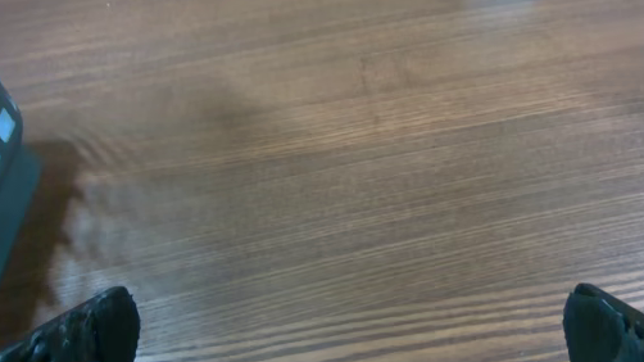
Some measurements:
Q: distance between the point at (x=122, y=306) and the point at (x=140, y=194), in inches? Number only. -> 8.7
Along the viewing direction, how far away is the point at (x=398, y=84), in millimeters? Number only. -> 334
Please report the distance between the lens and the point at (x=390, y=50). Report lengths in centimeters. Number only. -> 36.4
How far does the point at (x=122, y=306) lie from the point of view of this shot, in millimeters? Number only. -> 92
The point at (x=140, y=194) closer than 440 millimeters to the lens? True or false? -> true
